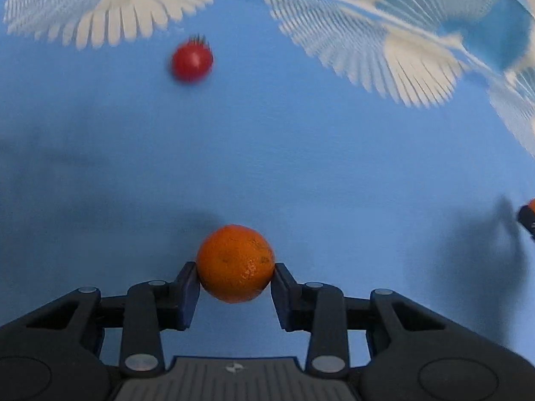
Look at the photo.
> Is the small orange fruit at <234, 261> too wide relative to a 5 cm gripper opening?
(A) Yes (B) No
B
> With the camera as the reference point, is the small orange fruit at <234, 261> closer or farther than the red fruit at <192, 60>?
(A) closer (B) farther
A
